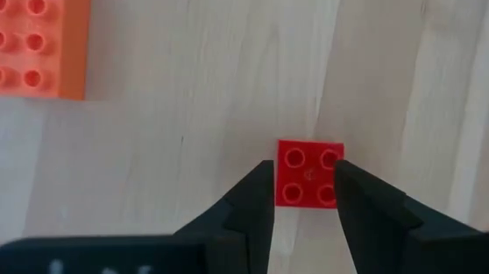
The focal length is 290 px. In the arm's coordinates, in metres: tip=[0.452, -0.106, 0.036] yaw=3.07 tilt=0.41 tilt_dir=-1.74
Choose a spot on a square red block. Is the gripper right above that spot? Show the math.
Square red block: at (308, 174)
Going straight down, the gripper lands at: (299, 171)
Offset right in the image: about 0.004 m
Offset up in the image: about -0.002 m
Image right, in the arm's axes = (cos(yaw), sin(yaw)) = (cos(3.07), sin(3.07)) = (-0.997, 0.072)
Image up, in the arm's axes = (-sin(yaw), cos(yaw)) = (-0.072, -0.997)
Move = offset right * image right + offset up * image up = 0.004 * (-0.997, 0.072) + (-0.002) * (-0.072, -0.997) = (-0.004, 0.002) m
Target = tip + move = (0.452, -0.106) + (-0.004, 0.002) = (0.448, -0.104) m
Length of the move = sqrt((-0.004)^2 + 0.002^2) = 0.004 m
Lined up (within 0.02 m)? 0.004 < 0.02, so yes
